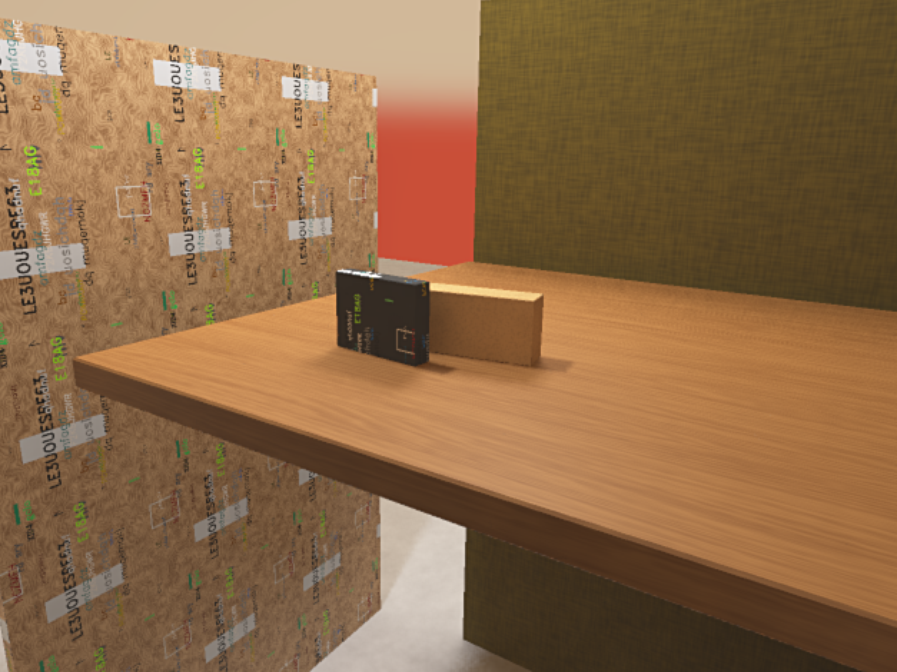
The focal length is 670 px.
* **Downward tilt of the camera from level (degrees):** 15 deg
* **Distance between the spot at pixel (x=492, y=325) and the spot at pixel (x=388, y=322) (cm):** 10cm
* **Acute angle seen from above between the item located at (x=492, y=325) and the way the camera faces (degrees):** 67 deg
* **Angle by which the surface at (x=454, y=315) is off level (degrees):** 90 deg
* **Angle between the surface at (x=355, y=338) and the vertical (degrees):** 0 deg
